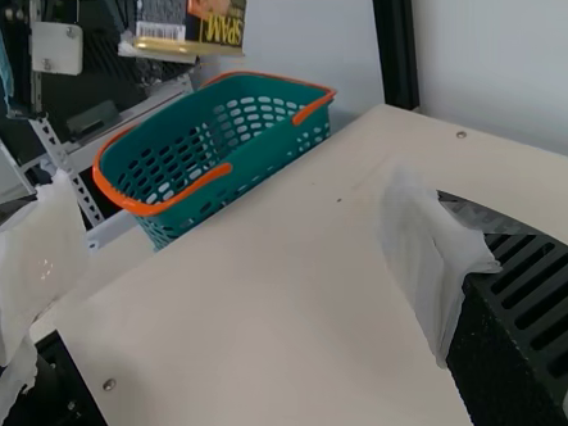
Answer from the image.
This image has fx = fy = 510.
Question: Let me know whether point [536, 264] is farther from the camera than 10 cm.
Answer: No.

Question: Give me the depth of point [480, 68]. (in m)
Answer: The distance between the lens and point [480, 68] is 0.712 m.

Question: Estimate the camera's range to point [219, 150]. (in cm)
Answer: Point [219, 150] lies at roughly 97.2 cm from the camera.

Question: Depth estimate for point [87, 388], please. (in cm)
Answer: Point [87, 388] sits 53.4 cm from the camera.

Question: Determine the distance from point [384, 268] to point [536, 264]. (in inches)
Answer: The segment joining point [384, 268] and point [536, 264] has a length of 19.4 in.

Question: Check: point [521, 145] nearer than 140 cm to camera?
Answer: Yes.

